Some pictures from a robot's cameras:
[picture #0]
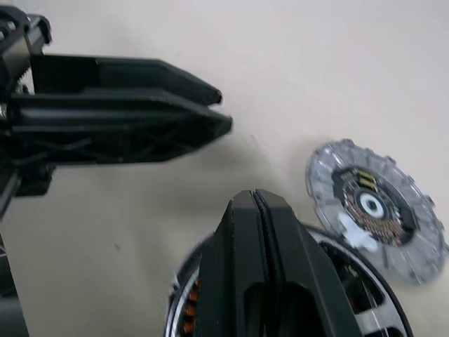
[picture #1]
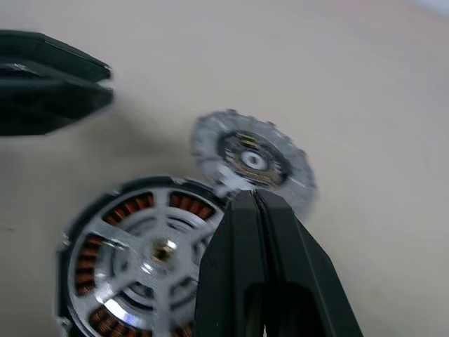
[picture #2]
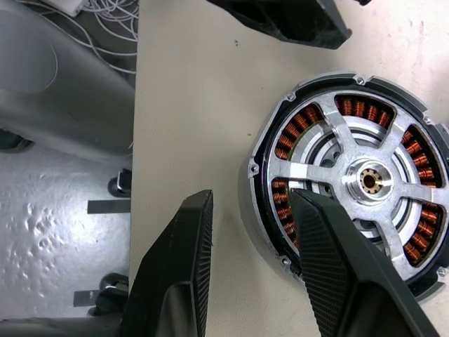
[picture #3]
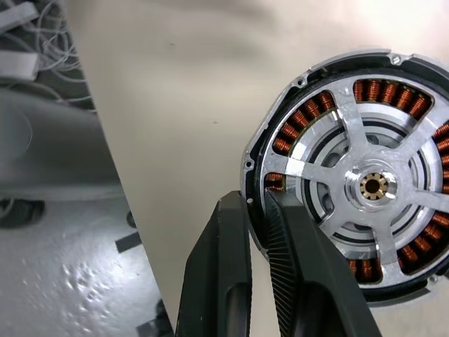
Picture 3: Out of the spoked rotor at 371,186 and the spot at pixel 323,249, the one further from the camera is the spoked rotor at 371,186.
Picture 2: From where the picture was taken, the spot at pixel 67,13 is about 30in away.
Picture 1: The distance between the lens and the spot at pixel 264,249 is 3in.
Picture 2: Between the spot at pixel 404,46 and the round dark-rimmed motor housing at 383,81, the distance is 3in.
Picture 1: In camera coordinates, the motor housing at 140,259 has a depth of 5in.
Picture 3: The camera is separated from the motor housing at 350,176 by 3in.
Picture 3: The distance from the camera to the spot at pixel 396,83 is 3in.
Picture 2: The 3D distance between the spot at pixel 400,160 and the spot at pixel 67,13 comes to 36in.
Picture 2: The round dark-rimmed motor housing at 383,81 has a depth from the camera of 5in.
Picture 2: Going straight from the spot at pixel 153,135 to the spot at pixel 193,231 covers 3in.
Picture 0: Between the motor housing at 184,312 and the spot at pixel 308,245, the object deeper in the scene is the motor housing at 184,312.
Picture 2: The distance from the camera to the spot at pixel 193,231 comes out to 3in.
